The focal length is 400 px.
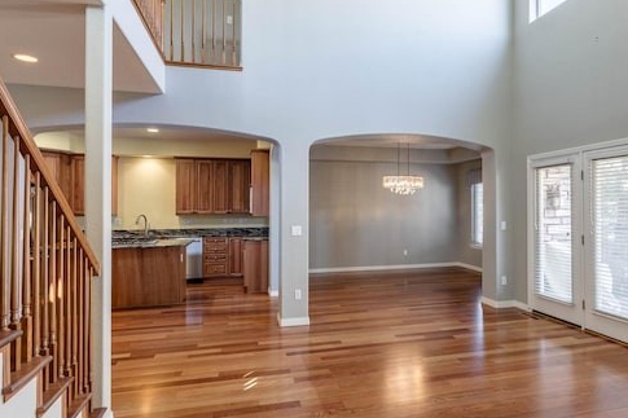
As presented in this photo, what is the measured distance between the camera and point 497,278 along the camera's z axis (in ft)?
17.5

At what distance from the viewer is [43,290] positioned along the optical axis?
2141 millimetres

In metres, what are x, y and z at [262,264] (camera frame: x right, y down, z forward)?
(-0.83, 0.93, 6.63)

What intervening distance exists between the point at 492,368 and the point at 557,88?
342 cm

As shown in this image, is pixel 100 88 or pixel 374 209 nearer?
pixel 100 88

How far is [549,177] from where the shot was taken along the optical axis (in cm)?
473

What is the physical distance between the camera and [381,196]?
9.10 metres

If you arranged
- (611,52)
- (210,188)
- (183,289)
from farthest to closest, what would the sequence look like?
(210,188) > (183,289) > (611,52)

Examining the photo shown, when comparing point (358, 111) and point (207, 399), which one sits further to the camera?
point (358, 111)

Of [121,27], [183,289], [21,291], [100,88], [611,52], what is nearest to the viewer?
[21,291]

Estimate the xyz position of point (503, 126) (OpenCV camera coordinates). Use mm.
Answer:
(2649, -1153, 5383)

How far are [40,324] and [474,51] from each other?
18.1ft

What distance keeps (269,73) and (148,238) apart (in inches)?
169

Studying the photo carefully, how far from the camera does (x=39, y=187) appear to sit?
1.94 m

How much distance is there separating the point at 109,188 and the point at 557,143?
15.3 ft

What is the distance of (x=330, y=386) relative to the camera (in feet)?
9.91

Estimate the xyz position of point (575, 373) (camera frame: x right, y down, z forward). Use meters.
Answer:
(2.19, 1.37, 3.07)

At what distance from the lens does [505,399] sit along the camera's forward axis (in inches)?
106

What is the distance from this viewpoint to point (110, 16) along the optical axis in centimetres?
273

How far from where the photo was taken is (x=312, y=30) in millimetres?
4960

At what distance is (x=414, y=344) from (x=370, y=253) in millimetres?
5156

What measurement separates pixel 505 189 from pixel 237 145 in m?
5.05

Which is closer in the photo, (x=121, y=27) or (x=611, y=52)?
(x=121, y=27)
